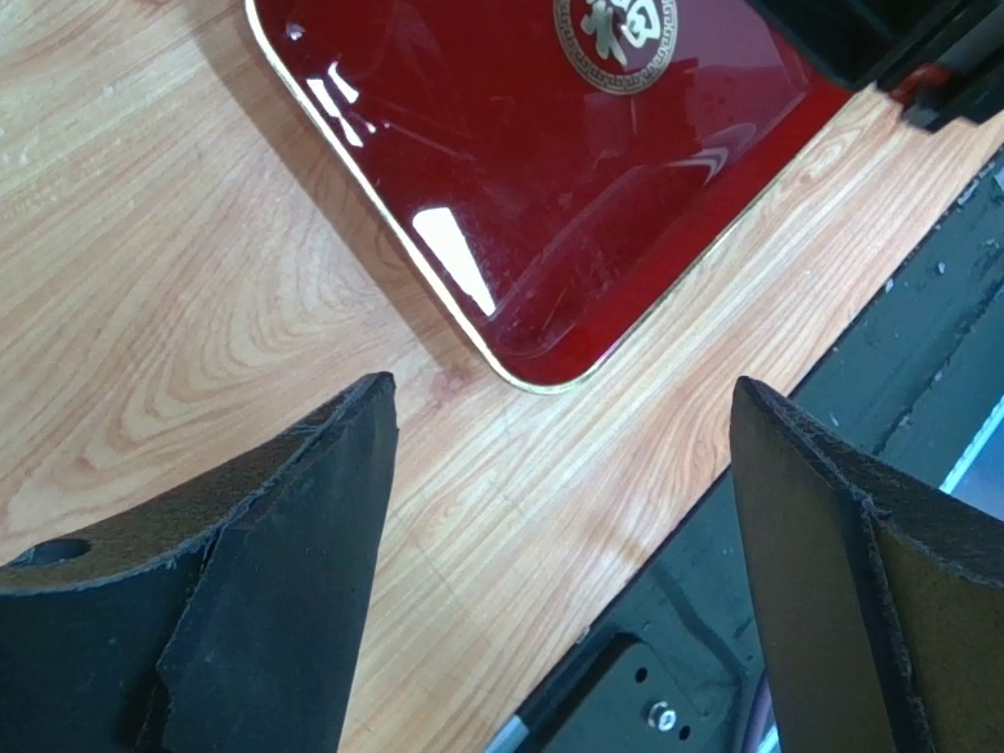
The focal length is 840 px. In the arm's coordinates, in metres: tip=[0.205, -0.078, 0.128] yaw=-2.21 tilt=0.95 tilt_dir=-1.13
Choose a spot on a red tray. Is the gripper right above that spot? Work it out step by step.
Red tray: pixel (557, 158)
Where the gripper would land: (339, 334)
Gap right in the image ≈ 0.076 m
Gap up in the image ≈ 0.057 m
Image right, in the arm's axes = (cos(yaw), sin(yaw)) = (cos(-2.21), sin(-2.21)) = (-0.597, -0.803)
Image up, in the arm's axes = (-sin(yaw), cos(yaw)) = (0.803, -0.597)
Move = gap right · image right + gap up · image up = 0.076 · (-0.597, -0.803) + 0.057 · (0.803, -0.597) = (0.000, -0.095) m
Target = tip + move = (0.205, -0.078) + (0.000, -0.095) = (0.205, -0.173) m
Distance to move = √(0.000² + (-0.095)²) = 0.095 m
Lined up (within 0.02 m)? 0.095 ≥ 0.02, so no
